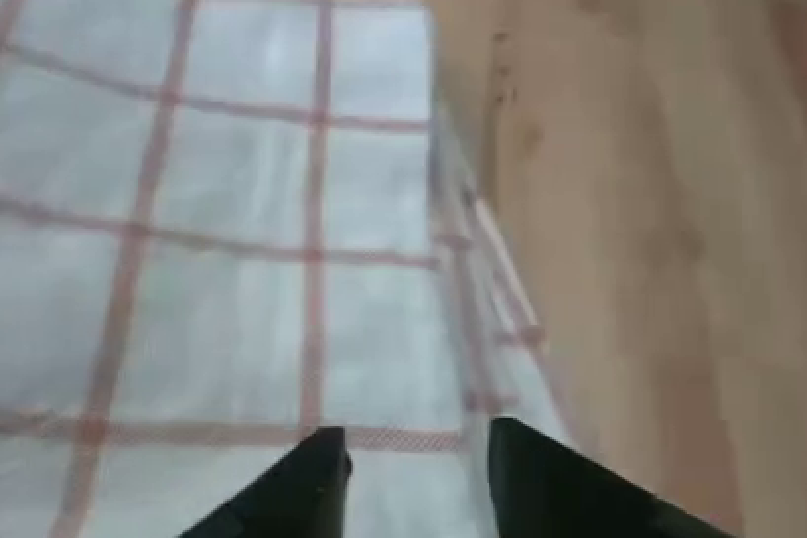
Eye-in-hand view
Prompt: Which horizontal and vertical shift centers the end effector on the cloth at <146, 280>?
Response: 3.3 inches left / 0.1 inches up

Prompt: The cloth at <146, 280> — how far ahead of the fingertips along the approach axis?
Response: 4.3 inches

